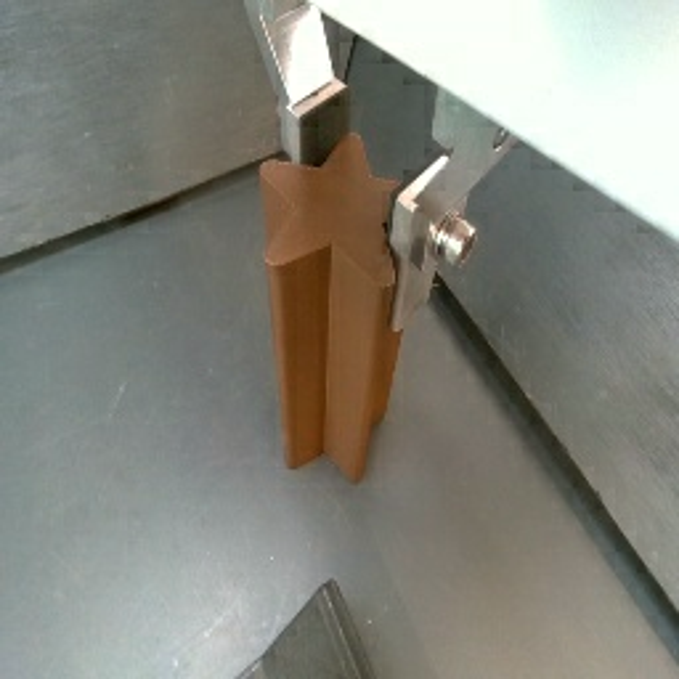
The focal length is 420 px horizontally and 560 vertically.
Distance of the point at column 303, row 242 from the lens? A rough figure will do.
14 centimeters
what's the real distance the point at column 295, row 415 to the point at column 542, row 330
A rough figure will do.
12 centimeters
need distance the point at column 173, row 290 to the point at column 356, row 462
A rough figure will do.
13 centimeters
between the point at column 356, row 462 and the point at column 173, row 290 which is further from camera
The point at column 173, row 290
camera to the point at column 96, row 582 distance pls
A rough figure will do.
17 centimeters
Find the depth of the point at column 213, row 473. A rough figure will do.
19 centimeters
